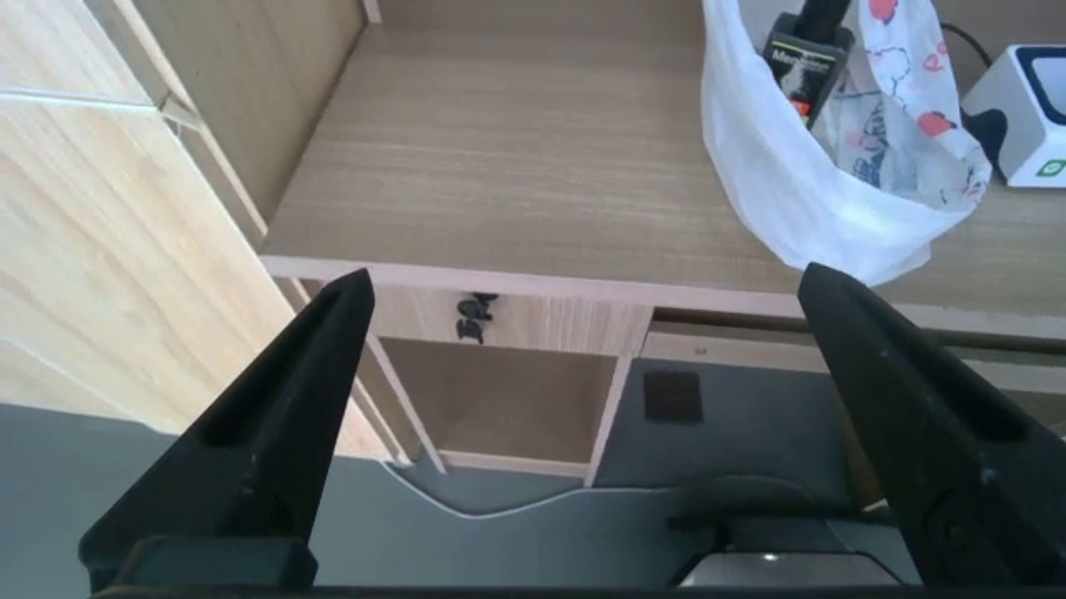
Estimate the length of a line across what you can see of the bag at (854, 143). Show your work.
Actual span ≈ 20.5 cm
Edge pixels: (705, 143), (978, 143)
Span in the image = 978 − 705 = 273 px
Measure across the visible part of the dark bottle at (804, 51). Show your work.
Actual span ≈ 6.1 cm
Edge pixels: (769, 34), (842, 70)
Span in the image = √((842 − 769)² + (70 − 34)²) = 81 px
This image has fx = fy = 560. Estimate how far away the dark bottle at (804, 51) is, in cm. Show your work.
Distance = focal length × actual span ÷ span in the image = 560 × 6.1 ÷ 81 = 42.2 cm
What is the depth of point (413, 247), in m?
0.426
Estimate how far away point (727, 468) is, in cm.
104.2
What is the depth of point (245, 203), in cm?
44.4
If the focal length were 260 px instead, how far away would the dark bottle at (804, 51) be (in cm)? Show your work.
Distance = focal length × actual span ÷ span in the image = 260 × 6.1 ÷ 81 = 19.6 cm
